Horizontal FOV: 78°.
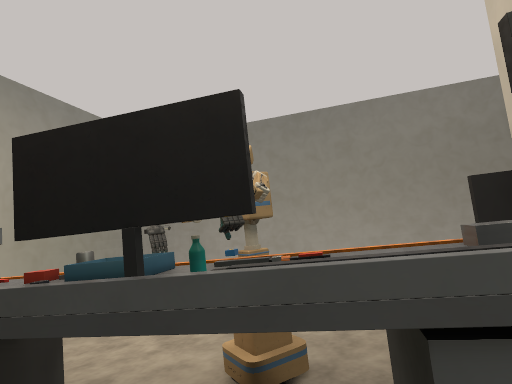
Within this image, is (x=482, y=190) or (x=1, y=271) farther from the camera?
(x=1, y=271)

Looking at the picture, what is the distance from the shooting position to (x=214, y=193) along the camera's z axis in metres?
1.01

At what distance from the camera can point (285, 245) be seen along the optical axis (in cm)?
910.7

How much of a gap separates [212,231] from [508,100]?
838.7 centimetres

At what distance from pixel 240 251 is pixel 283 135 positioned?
7336 mm

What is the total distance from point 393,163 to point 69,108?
317.69 inches

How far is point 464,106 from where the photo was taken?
8240 millimetres

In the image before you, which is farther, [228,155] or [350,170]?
[350,170]

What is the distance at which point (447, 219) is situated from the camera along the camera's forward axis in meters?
8.14

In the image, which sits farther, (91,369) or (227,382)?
(91,369)

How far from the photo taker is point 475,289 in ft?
2.04

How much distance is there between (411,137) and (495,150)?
1.97m

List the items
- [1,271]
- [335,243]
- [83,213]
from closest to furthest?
[83,213]
[1,271]
[335,243]

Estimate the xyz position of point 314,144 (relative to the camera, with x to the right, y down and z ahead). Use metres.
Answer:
(1.676, -1.361, 9.123)

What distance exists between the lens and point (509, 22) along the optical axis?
841 mm

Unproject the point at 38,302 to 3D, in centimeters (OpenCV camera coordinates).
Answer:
(-60.0, 30.5, 87.8)

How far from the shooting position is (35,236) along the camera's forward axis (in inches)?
46.08

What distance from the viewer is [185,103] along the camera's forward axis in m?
1.06

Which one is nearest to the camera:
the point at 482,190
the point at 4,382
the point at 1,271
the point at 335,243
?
the point at 4,382

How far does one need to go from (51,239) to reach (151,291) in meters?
6.64

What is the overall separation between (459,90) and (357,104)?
8.352 feet

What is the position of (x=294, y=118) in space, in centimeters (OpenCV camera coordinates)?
(112.8, -215.3, 932.6)

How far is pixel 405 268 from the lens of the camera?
657mm
